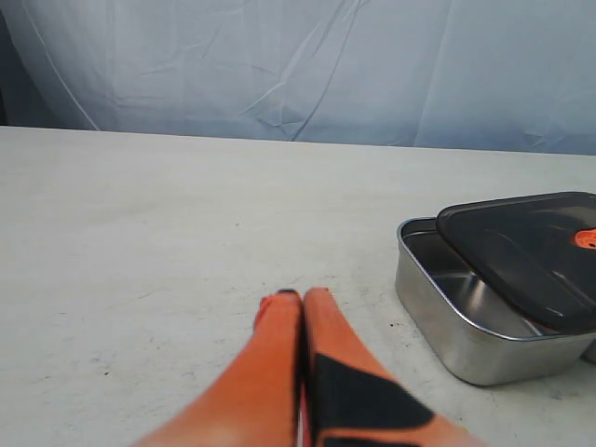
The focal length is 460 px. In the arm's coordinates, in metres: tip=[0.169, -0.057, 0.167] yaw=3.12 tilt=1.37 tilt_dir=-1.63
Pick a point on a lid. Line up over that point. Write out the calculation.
Lid: pixel (531, 246)
Spot straight below the gripper: below the image
Error right in the image ≈ 0.206 m
Error up in the image ≈ 0.208 m
Image right, in the arm's axes = (cos(yaw), sin(yaw)) = (cos(3.12), sin(3.12)) = (-1.000, 0.022)
Image up, in the arm's axes = (-sin(yaw), cos(yaw)) = (-0.022, -1.000)
Move = error right · image right + error up · image up = 0.206 · (-1.000, 0.022) + 0.208 · (-0.022, -1.000) = (-0.211, -0.203) m
Target = tip + move = (0.169, -0.057) + (-0.211, -0.203) = (-0.042, -0.260) m
Length of the move = √((-0.211)² + (-0.203)²) = 0.293 m
Already lined up (within 0.02 m)? 0.293 ≥ 0.02, so no
